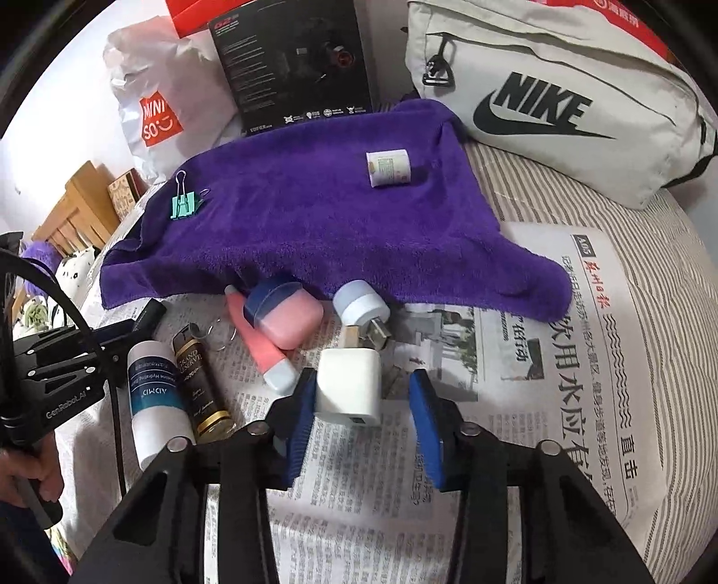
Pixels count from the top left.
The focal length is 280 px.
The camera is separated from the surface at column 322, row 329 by 15 centimetres.
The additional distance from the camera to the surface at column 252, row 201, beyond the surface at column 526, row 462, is 17 centimetres.
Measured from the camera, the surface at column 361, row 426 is 12 centimetres away.
